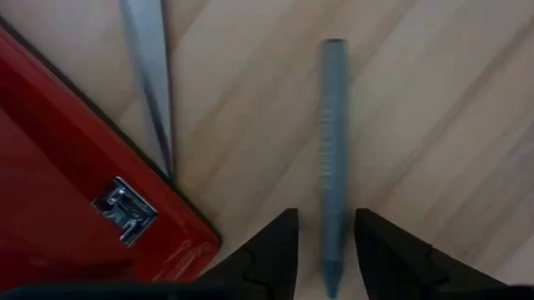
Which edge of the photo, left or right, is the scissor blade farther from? right
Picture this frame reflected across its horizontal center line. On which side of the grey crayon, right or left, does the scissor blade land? left
